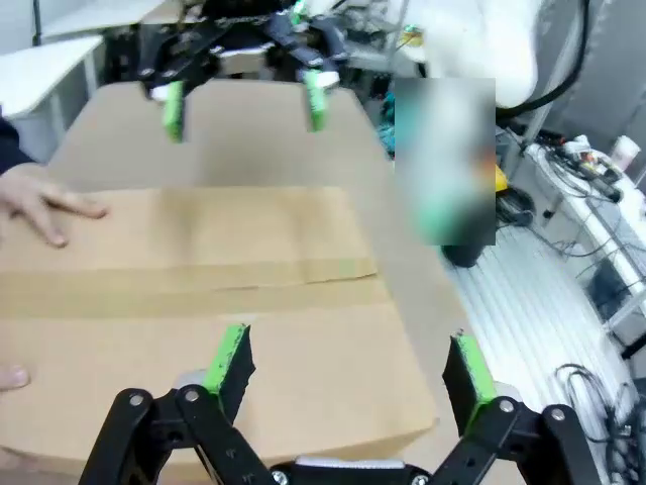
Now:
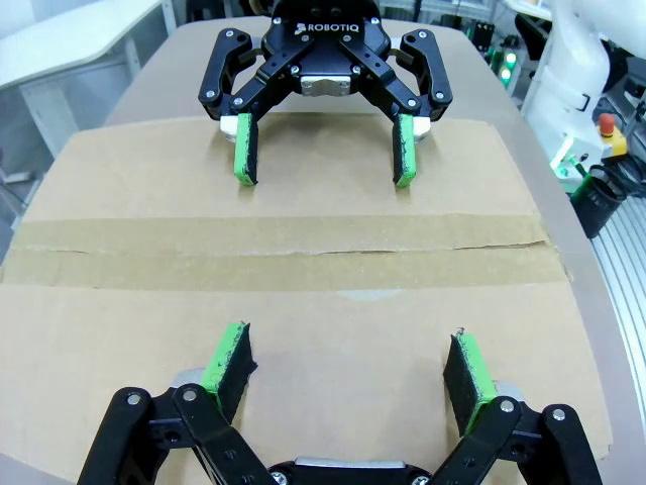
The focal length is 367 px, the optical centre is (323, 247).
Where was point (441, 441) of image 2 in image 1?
[294, 411]
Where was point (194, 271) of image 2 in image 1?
[125, 307]
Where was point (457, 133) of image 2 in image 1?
[317, 198]
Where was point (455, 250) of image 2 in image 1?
[304, 286]
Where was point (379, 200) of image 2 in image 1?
[251, 254]
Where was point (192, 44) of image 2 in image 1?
[112, 107]
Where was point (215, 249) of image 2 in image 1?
[139, 292]
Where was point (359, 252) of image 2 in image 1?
[236, 291]
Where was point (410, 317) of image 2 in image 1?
[270, 333]
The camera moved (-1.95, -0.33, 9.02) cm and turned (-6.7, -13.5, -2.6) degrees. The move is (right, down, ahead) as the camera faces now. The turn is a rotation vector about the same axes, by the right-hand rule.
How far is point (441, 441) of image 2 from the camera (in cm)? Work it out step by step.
Same point in image 1: (294, 411)
Lens distortion: too large to triangulate
Estimated depth ~ 13.3 cm
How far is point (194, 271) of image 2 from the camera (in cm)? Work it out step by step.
Same point in image 1: (125, 307)
Lens distortion: too large to triangulate
Estimated depth ~ 17.9 cm
